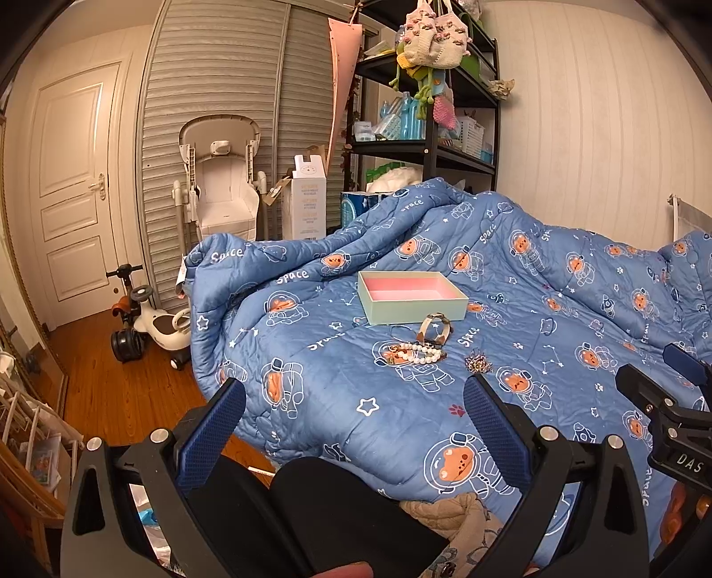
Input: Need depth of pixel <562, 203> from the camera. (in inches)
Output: 44.9 in.
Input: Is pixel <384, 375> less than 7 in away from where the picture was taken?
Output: No.
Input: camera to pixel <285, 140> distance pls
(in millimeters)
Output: 1566 mm.
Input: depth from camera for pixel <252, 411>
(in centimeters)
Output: 40.5 cm.
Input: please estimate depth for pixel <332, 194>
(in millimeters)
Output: 2007 mm.
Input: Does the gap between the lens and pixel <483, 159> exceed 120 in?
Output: No.
